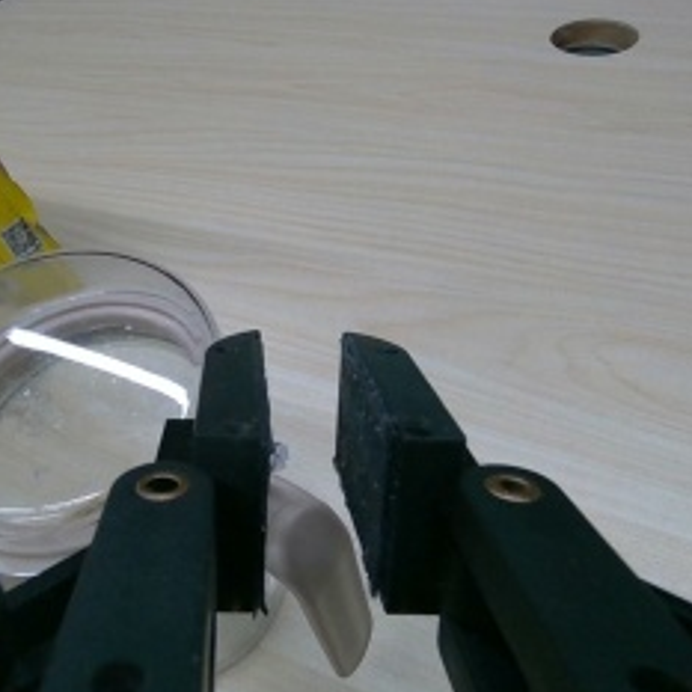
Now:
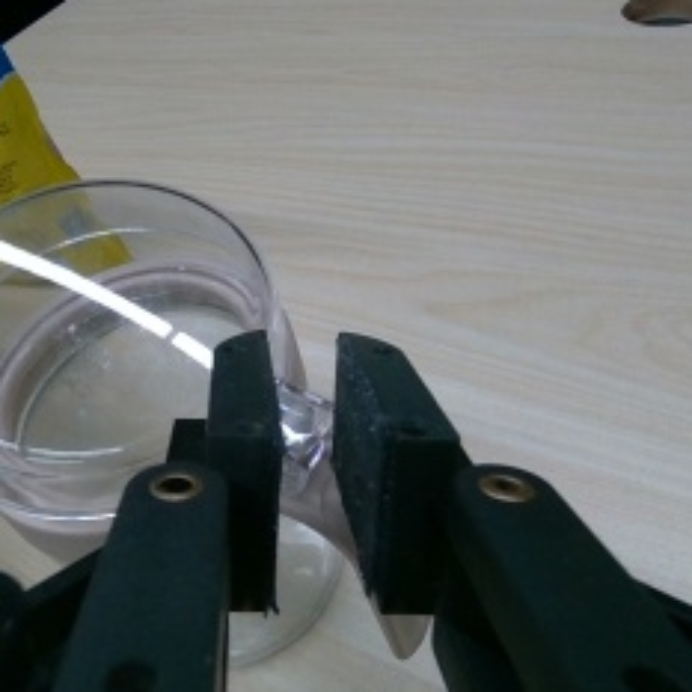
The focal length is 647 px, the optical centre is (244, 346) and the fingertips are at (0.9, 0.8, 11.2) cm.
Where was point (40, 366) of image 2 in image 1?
out of view
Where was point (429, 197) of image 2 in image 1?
[370, 216]
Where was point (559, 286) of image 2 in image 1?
[490, 308]
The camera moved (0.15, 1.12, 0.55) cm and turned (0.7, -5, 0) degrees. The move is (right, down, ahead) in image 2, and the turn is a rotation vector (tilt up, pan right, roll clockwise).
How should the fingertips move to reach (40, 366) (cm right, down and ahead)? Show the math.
Same point in image 1: out of view, so can't triangulate
Depth by eye ≈ 14.2 cm
Right of the camera = (x − centre x) × depth / focal length = (40 − 244) × 14.2 / 647 = -4.5 cm
Down from the camera = (y − centre y) × depth / focal length = (366 − 346) × 14.2 / 647 = 0.4 cm
From the fingertips = (right, down, depth) − fingertips = (-4.5, 0.4, 14.2) − (0.9, 0.8, 11.2) = (-5.4, -0.4, 3.0) cm
Between the fingers? no
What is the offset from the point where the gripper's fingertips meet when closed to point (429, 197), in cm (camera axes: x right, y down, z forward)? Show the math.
Same point in image 1: (370, 216)
Lens distortion: small
With the camera's turn undone = (370, 216) rotated by (-0.7, 5, 0) degrees = (429, 222)
Shift in y = 222 − 197 = 25 px
Pixels from centre = 222 − 346 = -124 px
Depth = (focal length × move down − pixels from centre × move ahead) / shift = (647 × 1.12 − (-124) × 0.55) / 25 = (724.64 − (-68.2)) / 25 = 792.84 / 25 = 31.7 cm
Right of the camera = (x − centre x) × depth / focal length = (429 − 244) × 31.7 / 647 = 9.1 cm
Down from the camera = (y − centre y) × depth / focal length = (197 − 346) × 31.7 / 647 = -7.3 cm
From the fingertips = (right, down, depth) − fingertips = (9.1, -7.3, 31.7) − (0.9, 0.8, 11.2) = (8.2, -8.1, 20.5) cm
Between the fingers? no
